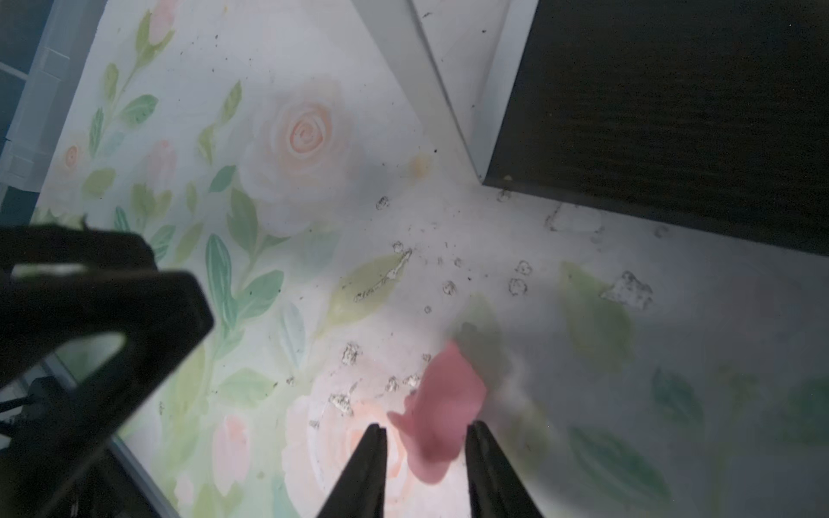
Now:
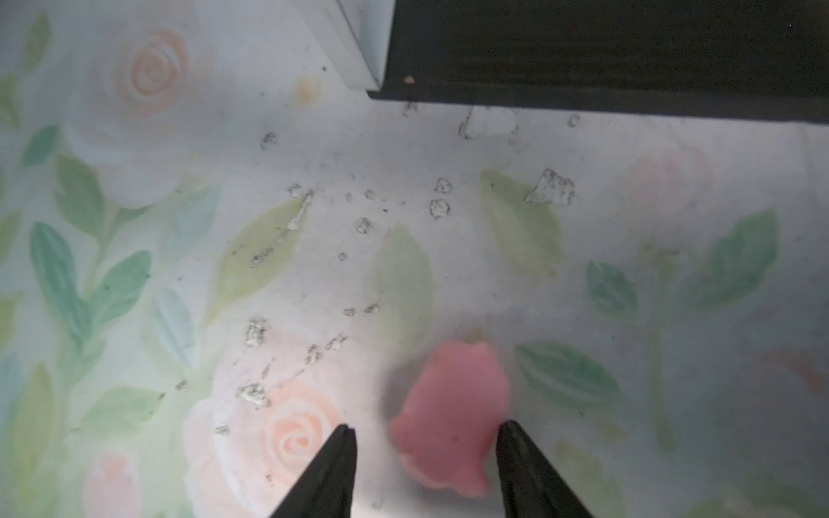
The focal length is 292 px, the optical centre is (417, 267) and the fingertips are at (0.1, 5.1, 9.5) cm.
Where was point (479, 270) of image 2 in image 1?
[545, 349]
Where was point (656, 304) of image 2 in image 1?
[723, 426]
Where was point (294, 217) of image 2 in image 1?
[393, 269]
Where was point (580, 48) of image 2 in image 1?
[676, 171]
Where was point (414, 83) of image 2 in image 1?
[512, 180]
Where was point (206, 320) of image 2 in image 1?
[315, 335]
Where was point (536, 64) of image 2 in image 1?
[628, 180]
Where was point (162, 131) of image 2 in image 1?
[305, 182]
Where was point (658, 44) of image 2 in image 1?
[762, 180]
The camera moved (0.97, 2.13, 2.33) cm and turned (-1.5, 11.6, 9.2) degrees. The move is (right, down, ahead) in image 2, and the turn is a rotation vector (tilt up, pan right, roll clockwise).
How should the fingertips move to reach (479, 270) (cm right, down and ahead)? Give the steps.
In image 1: (545, 349)
Lens distortion: small, but non-square pixels can throw off triangulation
Depth by eye ≈ 11.1 cm
Right of the camera = (x - centre x) · depth / focal length = (479 - 417) · 11.1 / 292 = 2.4 cm
Down from the camera = (y - centre y) · depth / focal length = (270 - 267) · 11.1 / 292 = 0.1 cm
Offset = (right, down, depth) - fingertips = (2.4, 0.1, 11.1) - (0.1, 5.1, 9.5) = (2.3, -5.0, 1.6) cm
Between the fingers? no
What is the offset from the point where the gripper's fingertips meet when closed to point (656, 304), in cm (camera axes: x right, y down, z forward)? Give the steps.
In image 1: (723, 426)
Lens distortion: small, but non-square pixels can throw off triangulation
Depth by eye ≈ 10.0 cm
Right of the camera = (x - centre x) · depth / focal length = (656 - 417) · 10.0 / 292 = 8.2 cm
Down from the camera = (y - centre y) · depth / focal length = (304 - 267) · 10.0 / 292 = 1.3 cm
Offset = (right, down, depth) - fingertips = (8.2, 1.3, 10.0) - (0.1, 5.1, 9.5) = (8.1, -3.8, 0.5) cm
Between the fingers? no
